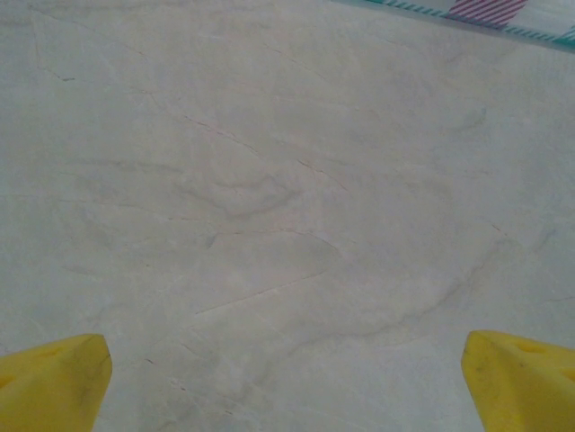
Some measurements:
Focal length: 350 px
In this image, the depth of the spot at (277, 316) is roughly 25cm.
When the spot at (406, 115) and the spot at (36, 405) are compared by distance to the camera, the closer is the spot at (36, 405).
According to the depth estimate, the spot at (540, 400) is 7cm from the camera.
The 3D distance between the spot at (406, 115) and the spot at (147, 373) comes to 32cm.
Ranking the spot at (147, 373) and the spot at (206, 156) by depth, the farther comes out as the spot at (206, 156).
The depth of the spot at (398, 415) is 25cm.
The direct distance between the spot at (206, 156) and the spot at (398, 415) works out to 24cm.
